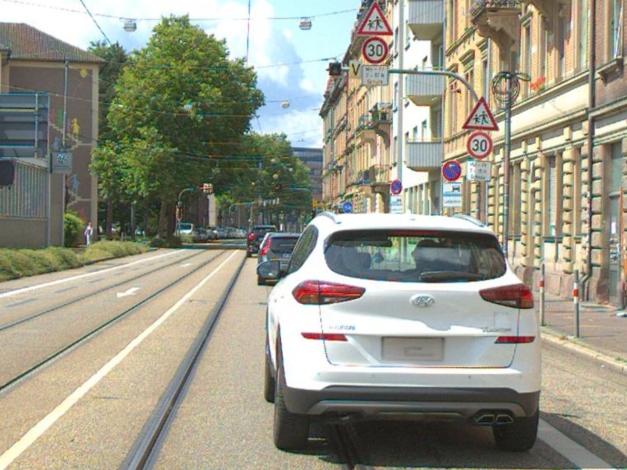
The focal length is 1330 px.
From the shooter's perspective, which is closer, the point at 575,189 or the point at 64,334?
the point at 64,334

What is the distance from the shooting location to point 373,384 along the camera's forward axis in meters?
8.34

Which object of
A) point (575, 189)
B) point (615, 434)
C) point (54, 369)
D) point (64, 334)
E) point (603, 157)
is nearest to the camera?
point (615, 434)

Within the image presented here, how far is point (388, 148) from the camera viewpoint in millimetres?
77052

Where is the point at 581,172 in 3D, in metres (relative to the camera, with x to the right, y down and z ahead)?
(6.34, -1.43, 31.44)

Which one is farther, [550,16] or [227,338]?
[550,16]

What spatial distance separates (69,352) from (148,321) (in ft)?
19.1

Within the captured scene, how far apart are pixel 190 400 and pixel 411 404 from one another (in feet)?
14.4

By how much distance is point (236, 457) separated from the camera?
9131 millimetres

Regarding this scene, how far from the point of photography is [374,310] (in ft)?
27.4

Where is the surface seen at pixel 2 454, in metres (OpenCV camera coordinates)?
(-2.10, 1.41, 8.98)

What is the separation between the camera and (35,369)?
1458 cm

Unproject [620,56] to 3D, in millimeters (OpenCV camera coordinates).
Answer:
(6277, -3479, 27049)

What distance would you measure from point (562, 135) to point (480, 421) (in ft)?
82.1

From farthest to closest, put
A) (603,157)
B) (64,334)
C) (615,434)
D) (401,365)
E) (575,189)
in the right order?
(575,189)
(603,157)
(64,334)
(615,434)
(401,365)

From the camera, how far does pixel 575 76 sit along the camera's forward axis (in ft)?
101

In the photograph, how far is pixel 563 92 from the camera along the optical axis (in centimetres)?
3263

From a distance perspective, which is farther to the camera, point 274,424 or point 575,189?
point 575,189

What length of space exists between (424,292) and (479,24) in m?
32.4

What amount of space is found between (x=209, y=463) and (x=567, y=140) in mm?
24254

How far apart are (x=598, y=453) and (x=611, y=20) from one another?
2021 centimetres

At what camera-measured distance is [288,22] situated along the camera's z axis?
49.6m

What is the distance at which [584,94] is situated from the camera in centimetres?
3041
